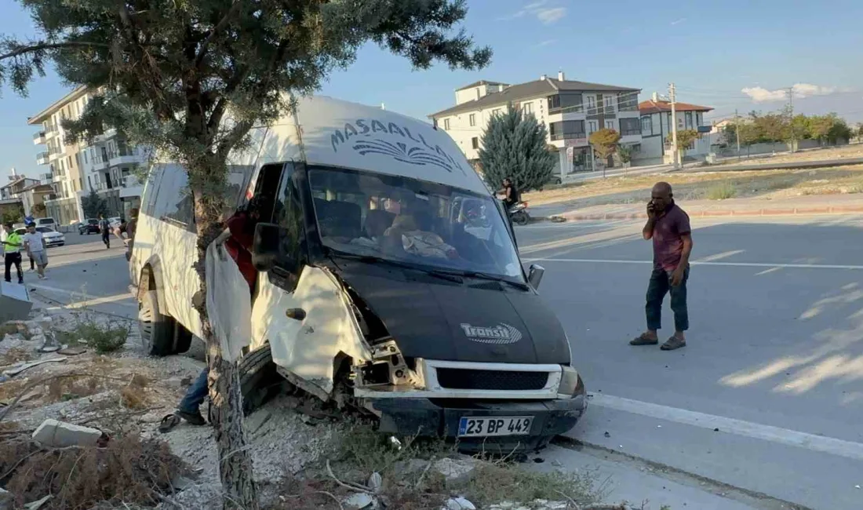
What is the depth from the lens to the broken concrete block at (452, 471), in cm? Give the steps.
Opposite edges: (433, 466), (474, 471)
Actual size across the line of sight: about 24.8 cm
Size in the image = sqrt((474 - 433)^2 + (471 - 466)^2) = 41 px
Focal length: about 690 px
Depth = focal length * actual size / size in the image = 690 * 24.8 / 41 = 417.4 cm
